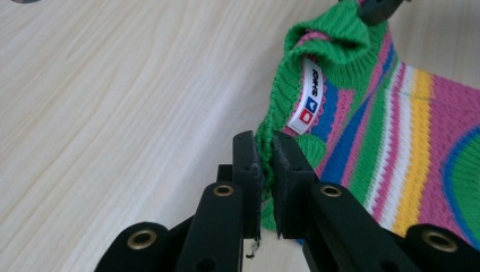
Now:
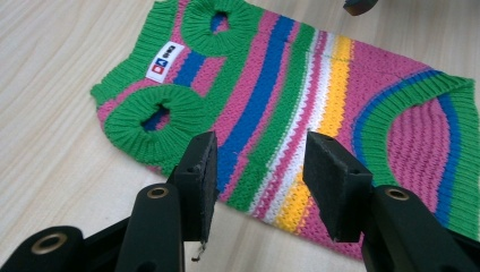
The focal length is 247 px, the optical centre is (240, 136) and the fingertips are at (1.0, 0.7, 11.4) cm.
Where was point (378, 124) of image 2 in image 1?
[469, 169]
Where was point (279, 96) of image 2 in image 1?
[362, 140]
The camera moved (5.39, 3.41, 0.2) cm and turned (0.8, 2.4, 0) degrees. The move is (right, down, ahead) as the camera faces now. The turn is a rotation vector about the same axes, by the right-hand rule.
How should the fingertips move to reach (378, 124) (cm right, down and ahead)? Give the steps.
In image 1: (469, 169)
Lens distortion: small
Corrected for the turn = (469, 169) rotated by (-0.8, -2.4, 0) degrees = (451, 171)
Shift in x = 451 - 378 = 73 px
Pixels from centre = 451 - 240 = 211 px
Depth = (focal length * move right - pixels from centre * move ahead) / shift = (247 * 5.39 - 211 * 0.2) / 73 = (1331.33 - 42.2) / 73 = 1289.13 / 73 = 17.7 cm
Right of the camera = (x - centre x) * depth / focal length = (378 - 240) * 17.7 / 247 = 9.9 cm
Down from the camera = (y - centre y) * depth / focal length = (124 - 136) * 17.7 / 247 = -0.9 cm
From the fingertips = (right, down, depth) - fingertips = (9.9, -0.9, 17.7) - (1.0, 0.7, 11.4) = (8.9, -1.6, 6.3) cm
If I closed now, would that point be between the fingertips? no
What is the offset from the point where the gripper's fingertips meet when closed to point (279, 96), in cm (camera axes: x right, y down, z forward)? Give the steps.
In image 1: (362, 140)
Lens distortion: small
Corrected for the turn = (362, 140) rotated by (-0.8, -2.4, 0) degrees = (349, 143)
Shift in x = 349 - 279 = 70 px
Pixels from centre = 349 - 240 = 109 px
Depth = (focal length * move right - pixels from centre * move ahead) / shift = (247 * 5.39 - 109 * 0.2) / 70 = (1331.33 - 21.8) / 70 = 1309.53 / 70 = 18.7 cm
Right of the camera = (x - centre x) * depth / focal length = (279 - 240) * 18.7 / 247 = 3.0 cm
Down from the camera = (y - centre y) * depth / focal length = (96 - 136) * 18.7 / 247 = -3.0 cm
From the fingertips = (right, down, depth) - fingertips = (3.0, -3.0, 18.7) - (1.0, 0.7, 11.4) = (2.0, -3.7, 7.3) cm
If I closed now, would that point be between the fingertips? no
